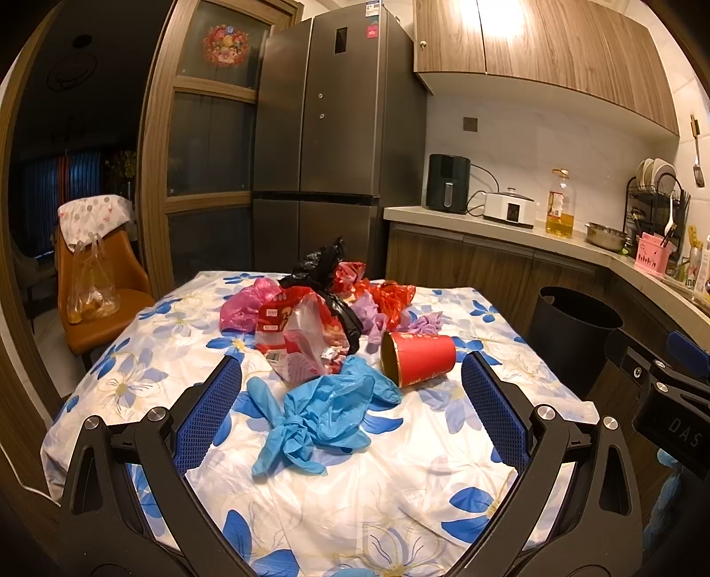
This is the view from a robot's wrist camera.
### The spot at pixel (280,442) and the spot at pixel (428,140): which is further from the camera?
Given the spot at pixel (280,442) and the spot at pixel (428,140), the farther one from the lens is the spot at pixel (428,140).

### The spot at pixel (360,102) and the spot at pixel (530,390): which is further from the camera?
Given the spot at pixel (360,102) and the spot at pixel (530,390), the farther one from the lens is the spot at pixel (360,102).

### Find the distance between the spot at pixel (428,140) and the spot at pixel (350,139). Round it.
A string stretched from the spot at pixel (428,140) to the spot at pixel (350,139) would measure 72 cm.

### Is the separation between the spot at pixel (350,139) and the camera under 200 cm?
yes

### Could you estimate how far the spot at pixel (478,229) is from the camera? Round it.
The photo places the spot at pixel (478,229) at a depth of 94 cm.

